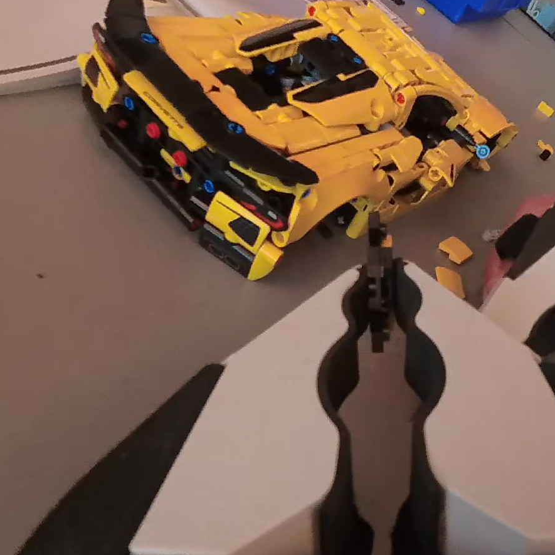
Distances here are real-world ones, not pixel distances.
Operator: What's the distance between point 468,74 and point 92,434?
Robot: 47.2cm
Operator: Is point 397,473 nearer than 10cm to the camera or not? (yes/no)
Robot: no
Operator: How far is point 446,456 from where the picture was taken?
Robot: 7.1cm
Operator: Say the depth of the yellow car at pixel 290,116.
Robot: 21.8cm
